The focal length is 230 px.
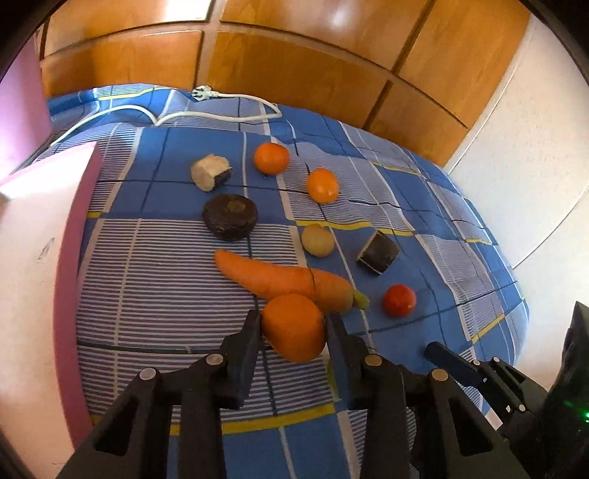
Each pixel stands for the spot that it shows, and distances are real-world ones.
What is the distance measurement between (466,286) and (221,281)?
29.8 cm

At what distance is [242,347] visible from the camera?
8.8 centimetres

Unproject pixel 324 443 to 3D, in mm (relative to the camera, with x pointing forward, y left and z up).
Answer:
(102, -19, -113)

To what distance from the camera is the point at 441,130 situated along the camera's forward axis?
488 mm

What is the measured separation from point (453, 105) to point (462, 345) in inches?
24.92

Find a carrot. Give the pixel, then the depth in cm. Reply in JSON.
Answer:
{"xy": [283, 278], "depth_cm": 14.2}

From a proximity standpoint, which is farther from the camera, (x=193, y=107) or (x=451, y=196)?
(x=451, y=196)

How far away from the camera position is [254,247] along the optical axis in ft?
0.580

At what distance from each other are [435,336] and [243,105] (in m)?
0.413

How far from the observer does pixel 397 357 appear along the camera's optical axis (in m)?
0.151

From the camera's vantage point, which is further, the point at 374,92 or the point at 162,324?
the point at 374,92

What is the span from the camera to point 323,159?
295 millimetres

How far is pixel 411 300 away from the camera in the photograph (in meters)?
0.166

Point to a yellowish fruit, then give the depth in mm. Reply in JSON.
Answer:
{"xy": [317, 240], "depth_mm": 181}

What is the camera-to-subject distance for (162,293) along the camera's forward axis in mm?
129

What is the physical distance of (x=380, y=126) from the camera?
469mm

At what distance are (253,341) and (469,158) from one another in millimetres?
828

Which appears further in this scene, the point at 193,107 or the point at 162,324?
the point at 193,107

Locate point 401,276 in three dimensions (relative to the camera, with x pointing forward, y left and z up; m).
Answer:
(0.206, -0.108, -0.020)

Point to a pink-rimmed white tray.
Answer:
(70, 258)
